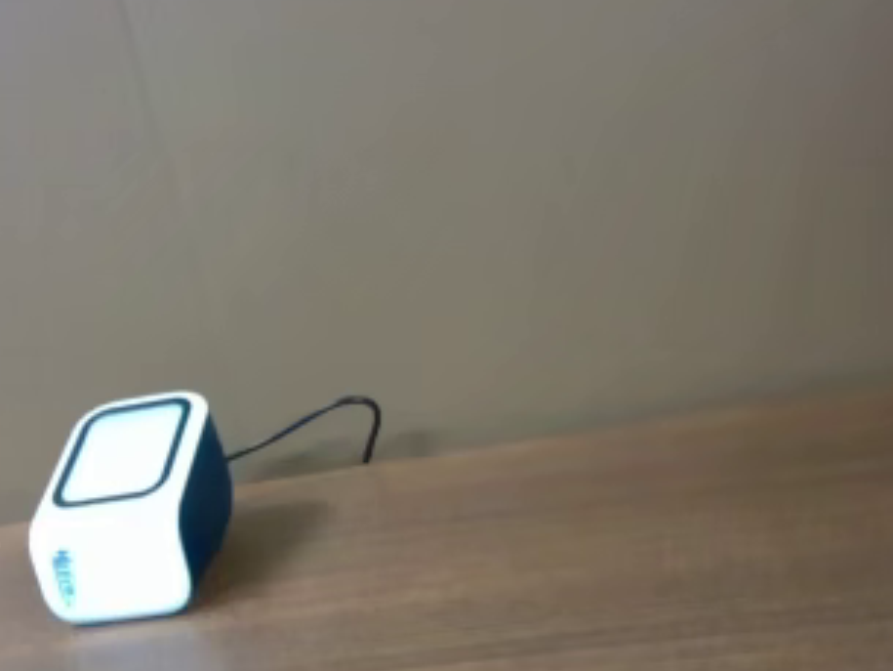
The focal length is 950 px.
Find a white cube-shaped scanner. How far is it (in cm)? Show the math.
Pixel: (127, 531)
Edge pixels: (35, 519), (229, 496)
Size in pixels = sqrt((229 - 35)^2 + (519 - 496)^2) = 195 px
Physical size ≈ 10.8 cm
Depth = focal length * physical size / size in pixels = 950 * 10.8 / 195 = 52.6 cm
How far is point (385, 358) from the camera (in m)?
0.625
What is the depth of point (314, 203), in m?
0.584
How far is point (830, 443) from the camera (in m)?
0.541
